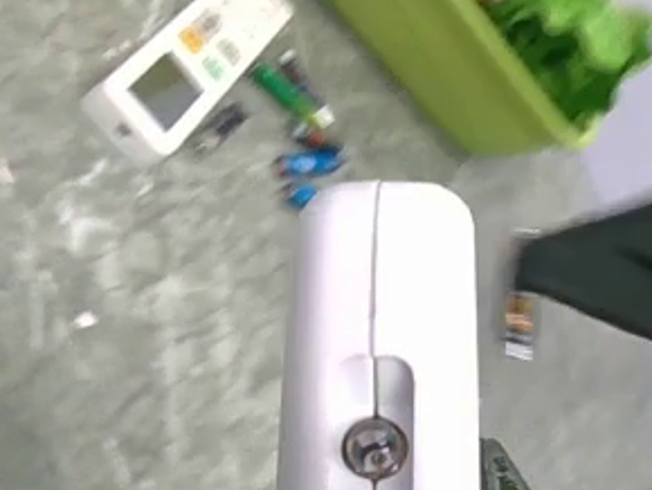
In the comparison between the point at (x=486, y=374) and the point at (x=5, y=275), the closer to the camera is the point at (x=5, y=275).
In the comparison between the point at (x=430, y=340) and the point at (x=309, y=10), the closer to the camera is the point at (x=430, y=340).
In the comparison between the point at (x=587, y=457) and the point at (x=82, y=284), the closer to the camera is the point at (x=82, y=284).
Between the point at (x=5, y=275) and the point at (x=486, y=374), the distance is 30.5 centimeters.
The point at (x=587, y=457) and the point at (x=82, y=284) are 39.8 centimeters apart.
The z-distance from the camera to the point at (x=28, y=104) is 34.2 centimeters.
